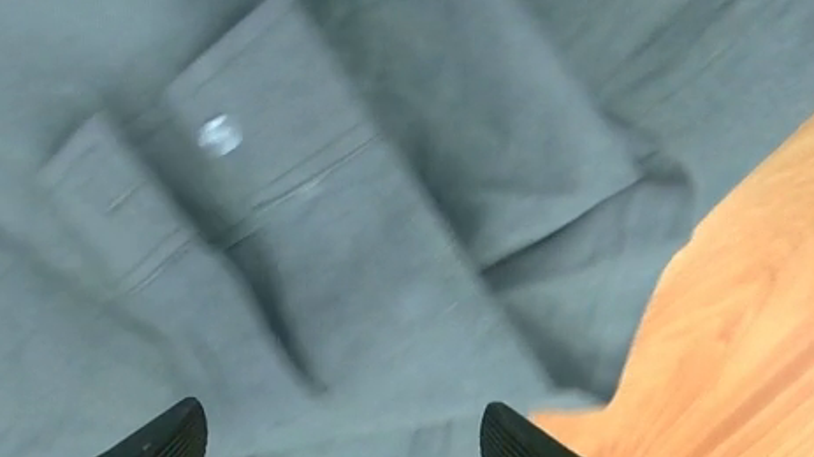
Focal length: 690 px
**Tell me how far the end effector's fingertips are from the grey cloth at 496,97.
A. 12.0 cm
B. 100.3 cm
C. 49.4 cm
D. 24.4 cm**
A

